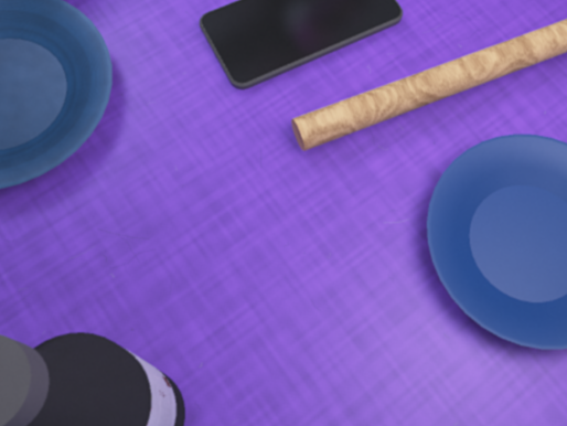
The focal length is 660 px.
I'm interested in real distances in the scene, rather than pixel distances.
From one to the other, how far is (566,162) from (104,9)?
0.373 metres

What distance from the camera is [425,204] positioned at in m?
0.472

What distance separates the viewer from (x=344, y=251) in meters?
0.461

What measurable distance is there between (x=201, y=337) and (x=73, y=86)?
208 mm

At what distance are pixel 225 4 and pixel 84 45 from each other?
4.38 inches

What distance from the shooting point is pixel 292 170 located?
48.1 cm

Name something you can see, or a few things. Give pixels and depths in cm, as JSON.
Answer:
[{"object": "bottle", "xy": [57, 403], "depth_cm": 23.6}, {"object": "hammer", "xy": [500, 60], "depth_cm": 48.4}]

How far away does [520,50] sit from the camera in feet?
1.595

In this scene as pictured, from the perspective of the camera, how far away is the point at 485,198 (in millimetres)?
470

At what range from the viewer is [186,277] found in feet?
1.494

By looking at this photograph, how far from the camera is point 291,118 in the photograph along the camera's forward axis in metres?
0.495

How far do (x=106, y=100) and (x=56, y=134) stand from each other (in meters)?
0.041

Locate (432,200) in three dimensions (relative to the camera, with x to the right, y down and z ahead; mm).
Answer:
(103, -9, 451)

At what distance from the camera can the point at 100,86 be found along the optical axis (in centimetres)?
48.5

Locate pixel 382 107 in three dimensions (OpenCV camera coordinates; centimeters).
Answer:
(7.1, -7.6, 47.2)
